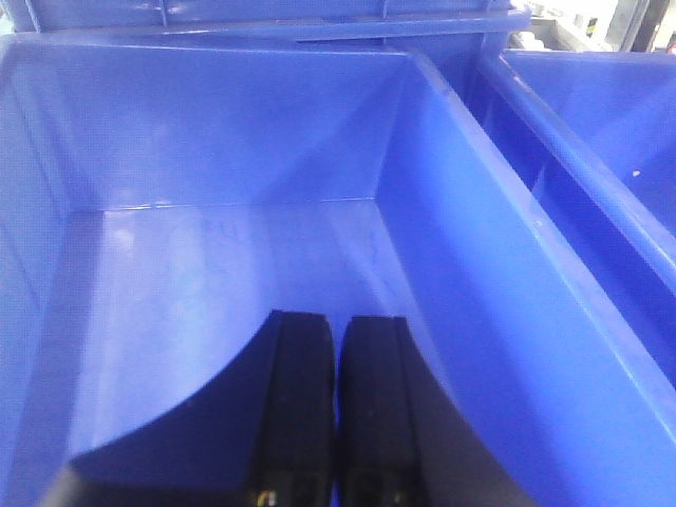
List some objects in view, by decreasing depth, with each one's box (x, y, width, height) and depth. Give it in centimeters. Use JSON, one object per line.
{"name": "blue plastic bin", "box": [475, 52, 201, 331], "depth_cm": 58.1}
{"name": "blue plastic bin", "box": [0, 36, 676, 471], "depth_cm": 51.2}

